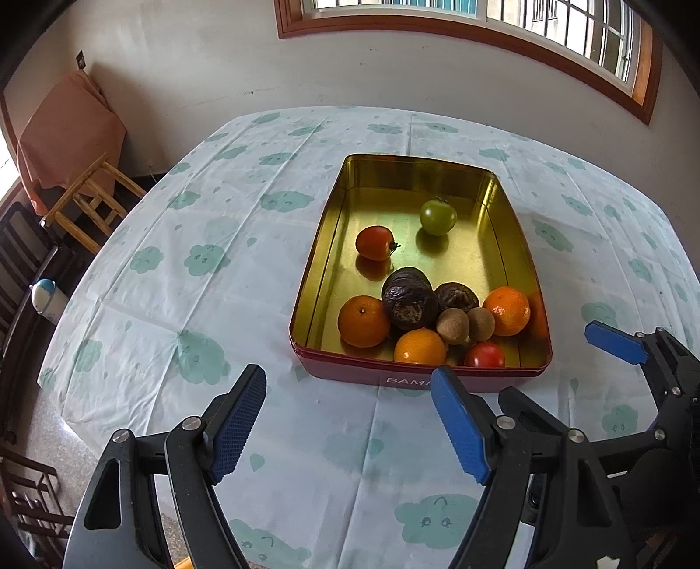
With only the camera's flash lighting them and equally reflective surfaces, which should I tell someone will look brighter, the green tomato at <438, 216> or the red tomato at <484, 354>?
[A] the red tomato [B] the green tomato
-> A
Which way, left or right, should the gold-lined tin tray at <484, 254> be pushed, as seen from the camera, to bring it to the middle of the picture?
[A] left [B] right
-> A
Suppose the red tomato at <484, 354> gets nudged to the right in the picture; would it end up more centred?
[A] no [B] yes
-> A
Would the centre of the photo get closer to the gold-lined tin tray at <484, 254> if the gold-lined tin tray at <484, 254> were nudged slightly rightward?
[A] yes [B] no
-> B
